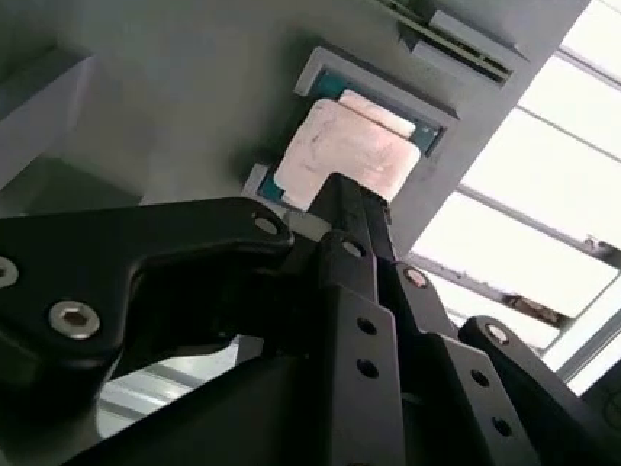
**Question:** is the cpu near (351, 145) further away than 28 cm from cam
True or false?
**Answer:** false

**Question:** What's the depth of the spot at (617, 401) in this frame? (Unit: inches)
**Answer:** 56.2 in or so.

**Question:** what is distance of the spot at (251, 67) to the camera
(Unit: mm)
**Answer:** Close to 203 mm.

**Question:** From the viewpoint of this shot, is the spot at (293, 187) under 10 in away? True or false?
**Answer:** true

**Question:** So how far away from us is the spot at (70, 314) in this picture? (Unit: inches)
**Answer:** Somewhere near 2.9 in.

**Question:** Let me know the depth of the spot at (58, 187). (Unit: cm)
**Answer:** Somewhere near 23.1 cm.

